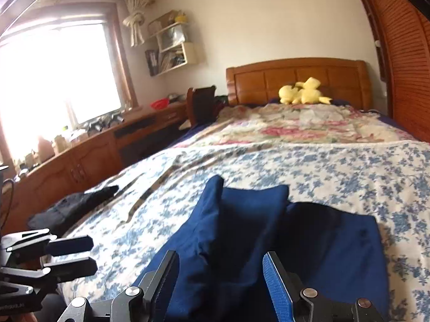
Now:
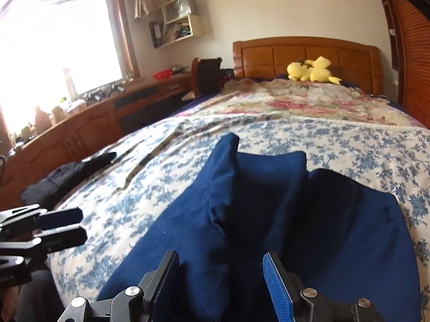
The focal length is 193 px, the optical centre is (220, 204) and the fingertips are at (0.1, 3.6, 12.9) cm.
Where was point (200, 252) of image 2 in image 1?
[189, 276]
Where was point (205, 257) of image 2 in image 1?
[192, 279]
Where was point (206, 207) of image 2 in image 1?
[195, 243]
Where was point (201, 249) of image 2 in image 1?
[189, 273]
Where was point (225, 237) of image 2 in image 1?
[208, 266]
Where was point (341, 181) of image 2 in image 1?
[320, 210]
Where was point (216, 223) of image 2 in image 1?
[201, 255]
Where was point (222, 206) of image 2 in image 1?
[207, 242]
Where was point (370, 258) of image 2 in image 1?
[341, 279]
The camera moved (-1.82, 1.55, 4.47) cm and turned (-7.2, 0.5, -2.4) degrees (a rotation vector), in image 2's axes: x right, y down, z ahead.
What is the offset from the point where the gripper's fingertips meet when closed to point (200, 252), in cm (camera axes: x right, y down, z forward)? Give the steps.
Match in image 1: (189, 276)
Lens distortion: too large to triangulate
Depth by eye: about 14.0 cm
Right of the camera = (x - centre x) * depth / focal length = (200 - 220) * 14.0 / 193 = -1.5 cm
Down from the camera = (y - centre y) * depth / focal length = (252 - 204) * 14.0 / 193 = 3.5 cm
Offset = (right, down, depth) - fingertips = (-1.5, 3.5, 14.0) - (0.1, 3.6, 12.9) = (-1.6, -0.1, 1.1) cm
Between the fingers? maybe
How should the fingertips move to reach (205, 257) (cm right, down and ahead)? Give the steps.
Match in image 1: (192, 279)
Lens distortion: too large to triangulate
Depth by eye: about 13.5 cm
Right of the camera = (x - centre x) * depth / focal length = (205 - 220) * 13.5 / 193 = -1.0 cm
Down from the camera = (y - centre y) * depth / focal length = (257 - 204) * 13.5 / 193 = 3.7 cm
Offset = (right, down, depth) - fingertips = (-1.0, 3.7, 13.5) - (0.1, 3.6, 12.9) = (-1.1, 0.1, 0.6) cm
Between the fingers? maybe
